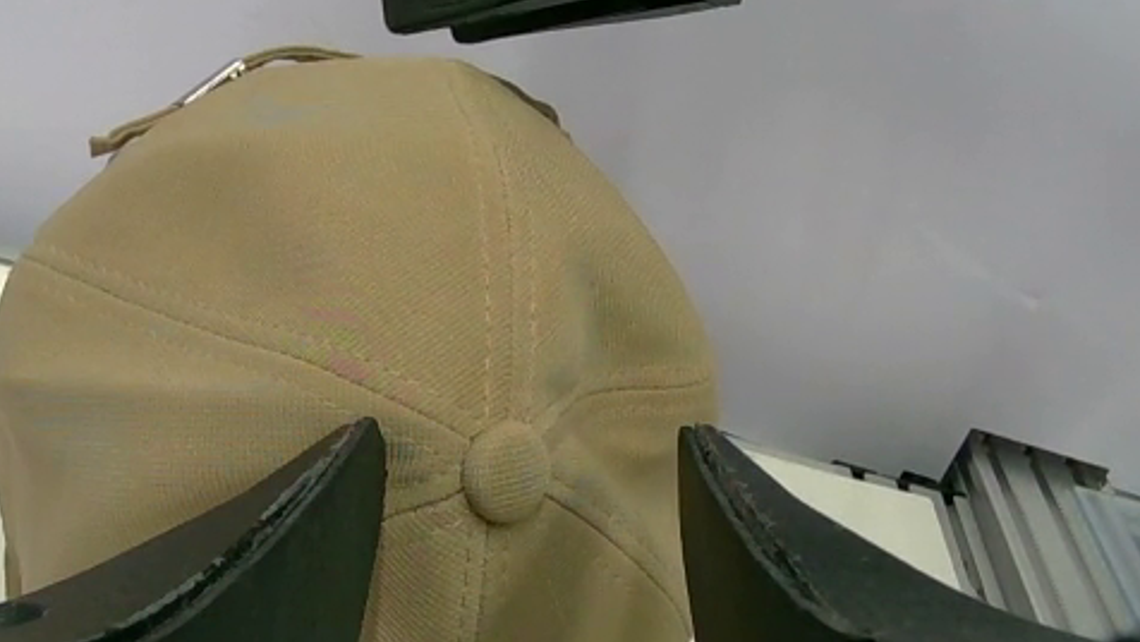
[request] Drag the tan cap at x=338, y=238 horizontally toward the nearest side edge of the frame. Which of its sides is at the back, left or right?
[reply] right
[request] In top-left-origin pixel coordinates, would checking whether the y of the little top button at x=508, y=453 exceeds the y of the tan cap at x=338, y=238 return true?
[reply] yes
